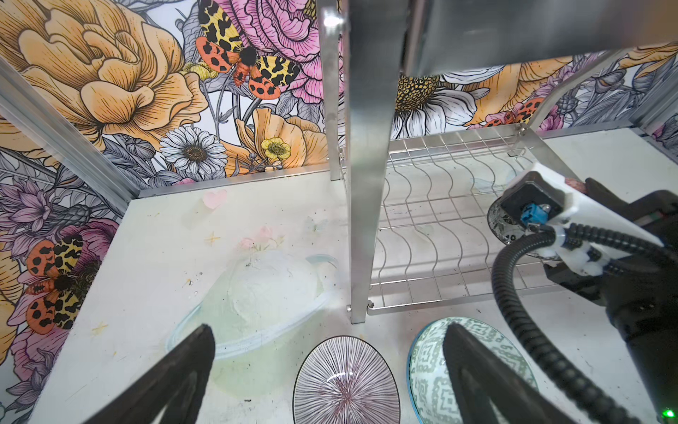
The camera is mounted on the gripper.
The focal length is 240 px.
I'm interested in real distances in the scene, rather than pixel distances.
How far is the point at x=66, y=52 to the point at x=361, y=116?
19.8 inches
How far is the point at x=298, y=19 to the point at x=307, y=196?
10.8 inches
How far is the point at x=372, y=211 to the point at x=607, y=67?
25.7 inches
Distance of the point at x=298, y=19 from the lens?
13.7 inches
Is the point at x=361, y=116 nearer to the camera than the point at x=307, y=196, or the other way round?
the point at x=361, y=116
